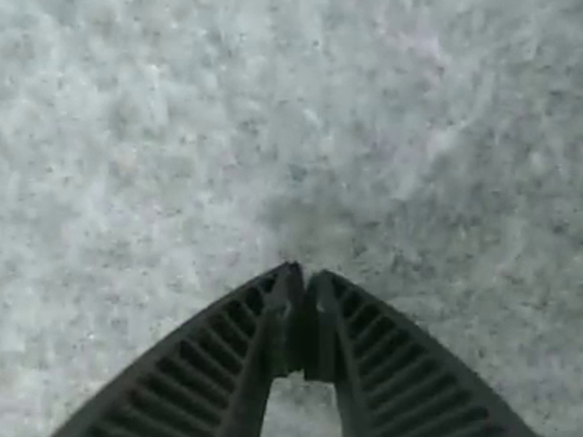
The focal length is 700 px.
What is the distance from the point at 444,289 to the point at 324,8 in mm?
57

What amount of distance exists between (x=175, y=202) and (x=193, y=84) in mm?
22

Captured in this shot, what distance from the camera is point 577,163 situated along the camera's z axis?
0.412 feet

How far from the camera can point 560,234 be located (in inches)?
5.00

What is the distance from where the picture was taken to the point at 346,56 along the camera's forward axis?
5.08 inches

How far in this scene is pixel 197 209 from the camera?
0.134m

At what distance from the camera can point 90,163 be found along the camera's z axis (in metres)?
0.136

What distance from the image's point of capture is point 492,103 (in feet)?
0.415

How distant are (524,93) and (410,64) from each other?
0.022 metres

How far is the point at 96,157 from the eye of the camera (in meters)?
0.136

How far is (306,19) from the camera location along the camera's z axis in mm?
129

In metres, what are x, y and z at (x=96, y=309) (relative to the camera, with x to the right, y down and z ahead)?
(-0.036, 0.017, 0.138)

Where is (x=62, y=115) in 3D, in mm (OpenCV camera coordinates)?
(-43, -20, 136)

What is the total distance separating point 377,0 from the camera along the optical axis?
0.419ft

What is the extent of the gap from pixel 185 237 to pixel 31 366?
0.038 metres

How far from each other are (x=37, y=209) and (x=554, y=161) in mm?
97

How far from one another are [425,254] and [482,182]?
1.7cm

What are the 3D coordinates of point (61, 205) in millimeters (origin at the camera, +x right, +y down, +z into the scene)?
(-43, -3, 137)
